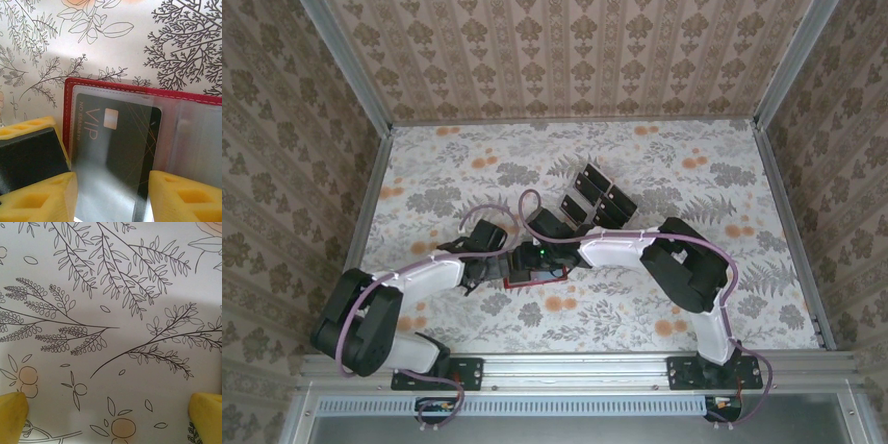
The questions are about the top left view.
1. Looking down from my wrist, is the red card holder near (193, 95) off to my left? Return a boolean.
false
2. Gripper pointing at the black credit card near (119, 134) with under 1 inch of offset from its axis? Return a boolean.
true
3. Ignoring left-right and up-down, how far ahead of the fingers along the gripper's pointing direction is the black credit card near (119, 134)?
2.0 centimetres
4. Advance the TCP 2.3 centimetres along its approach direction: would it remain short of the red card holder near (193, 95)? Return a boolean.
false
